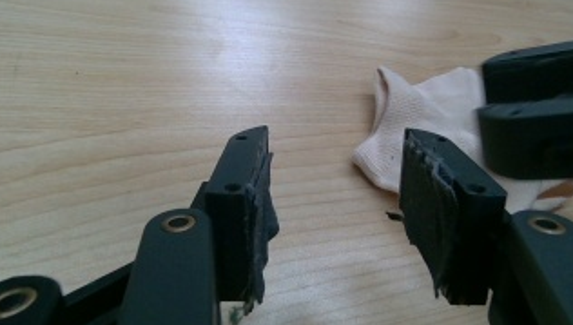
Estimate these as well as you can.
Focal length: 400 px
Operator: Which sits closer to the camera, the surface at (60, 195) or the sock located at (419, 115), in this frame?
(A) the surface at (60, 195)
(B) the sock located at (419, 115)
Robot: A
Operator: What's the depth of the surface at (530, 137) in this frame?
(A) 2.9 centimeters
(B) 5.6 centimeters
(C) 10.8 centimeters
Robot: C
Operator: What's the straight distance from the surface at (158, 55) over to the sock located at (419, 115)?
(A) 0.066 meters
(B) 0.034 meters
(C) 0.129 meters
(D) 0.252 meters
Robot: C
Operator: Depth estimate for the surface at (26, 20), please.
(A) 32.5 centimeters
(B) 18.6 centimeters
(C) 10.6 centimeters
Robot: B
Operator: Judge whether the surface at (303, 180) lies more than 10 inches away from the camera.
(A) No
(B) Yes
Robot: A
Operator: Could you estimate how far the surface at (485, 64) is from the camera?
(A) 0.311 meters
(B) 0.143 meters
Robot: B
